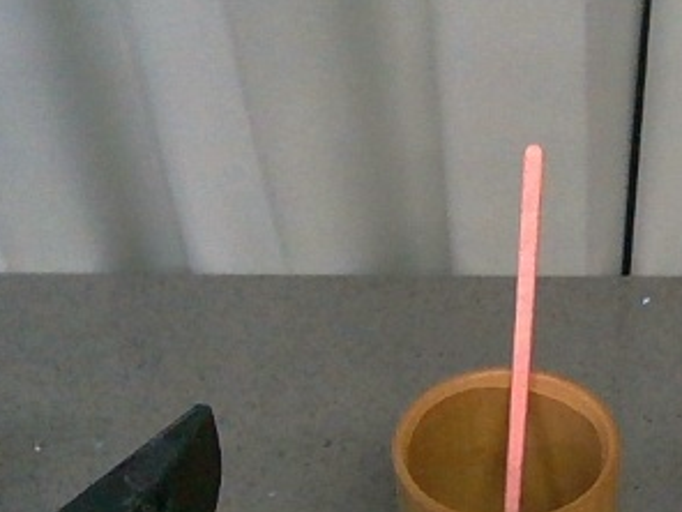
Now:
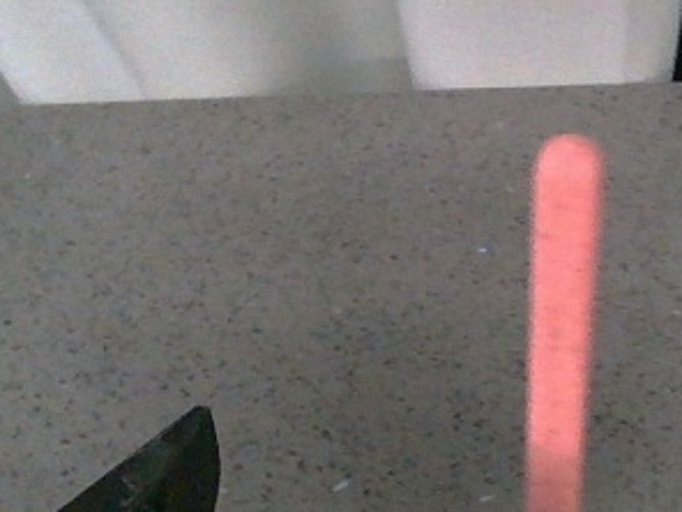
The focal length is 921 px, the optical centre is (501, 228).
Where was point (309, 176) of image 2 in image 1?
[391, 312]
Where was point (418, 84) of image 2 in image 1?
[457, 270]
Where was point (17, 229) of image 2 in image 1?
[207, 331]
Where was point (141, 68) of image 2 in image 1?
[287, 243]
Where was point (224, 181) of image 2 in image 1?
[337, 312]
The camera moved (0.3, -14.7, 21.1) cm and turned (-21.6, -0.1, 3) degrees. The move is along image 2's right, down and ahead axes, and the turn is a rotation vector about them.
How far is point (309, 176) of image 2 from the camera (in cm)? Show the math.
Same point in image 1: (391, 312)
Lens distortion: small
With the camera's turn undone = (391, 312) rotated by (21.6, 0.1, -3) degrees = (384, -37)
Parallax in y = -37 - 176 = -213 px
Pixels from centre = -37 - 228 = -265 px
Depth = (focal length × move down - pixels from centre × move ahead) / parallax = (921 × (-14.7) - (-265) × 21.1) / (-213) = (-13538.7 - (-5591.5)) / (-213) = -7947.2 / (-213) = 37.3 cm
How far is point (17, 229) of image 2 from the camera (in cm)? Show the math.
Same point in image 1: (207, 331)
Lens distortion: small
With the camera's turn undone = (207, 331) rotated by (21.6, 0.1, -3) degrees = (198, -6)
Parallax in y = -6 - 229 = -235 px
Pixels from centre = -6 - 228 = -234 px
Depth = (focal length × move down - pixels from centre × move ahead) / parallax = (921 × (-14.7) - (-234) × 21.1) / (-235) = (-13538.7 - (-4937.4)) / (-235) = -8601.3 / (-235) = 36.6 cm
